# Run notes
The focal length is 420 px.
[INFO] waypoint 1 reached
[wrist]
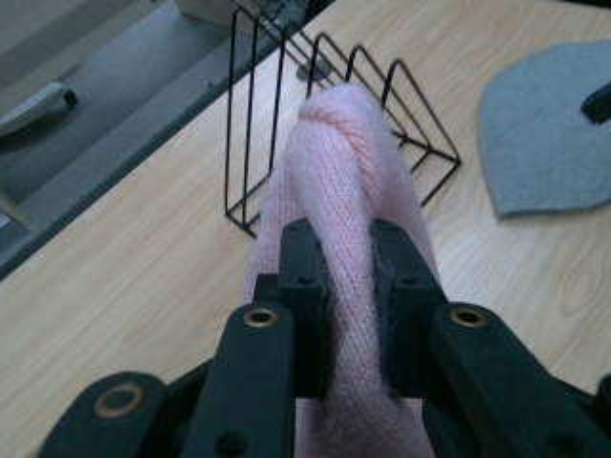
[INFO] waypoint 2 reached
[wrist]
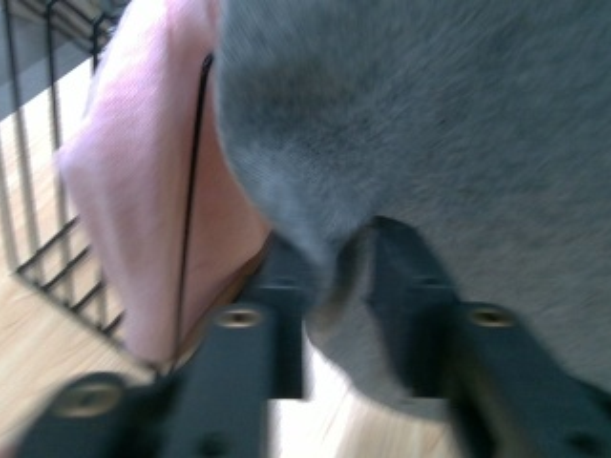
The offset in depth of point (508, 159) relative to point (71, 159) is -4 cm.
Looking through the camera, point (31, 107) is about 42 cm away.
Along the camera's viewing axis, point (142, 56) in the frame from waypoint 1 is 180 cm out.
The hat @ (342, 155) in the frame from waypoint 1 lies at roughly 11 cm from the camera.
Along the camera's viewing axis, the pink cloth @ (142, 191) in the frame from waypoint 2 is 16 cm out.
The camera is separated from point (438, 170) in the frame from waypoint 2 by 12 cm.
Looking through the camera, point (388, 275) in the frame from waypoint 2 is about 9 cm away.
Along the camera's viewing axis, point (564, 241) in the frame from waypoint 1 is 35 cm out.
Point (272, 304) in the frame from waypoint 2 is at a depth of 8 cm.
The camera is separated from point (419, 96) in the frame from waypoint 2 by 11 cm.
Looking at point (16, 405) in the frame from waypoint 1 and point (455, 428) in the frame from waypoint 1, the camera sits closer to point (455, 428) in the frame from waypoint 1.
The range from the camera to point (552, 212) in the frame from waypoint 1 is 37 cm.
